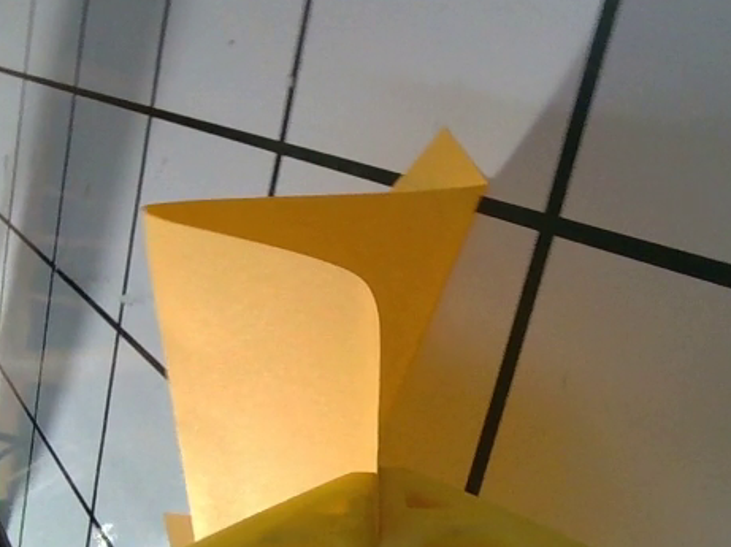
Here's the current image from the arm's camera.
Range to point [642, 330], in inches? Its depth is about 4.6 in.
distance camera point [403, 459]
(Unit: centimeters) Approximately 15.9 cm.
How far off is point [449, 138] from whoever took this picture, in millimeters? Approximately 151 mm.
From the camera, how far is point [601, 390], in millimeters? Somewhere near 122 mm.
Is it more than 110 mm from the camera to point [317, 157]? yep
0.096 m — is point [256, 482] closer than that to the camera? nope
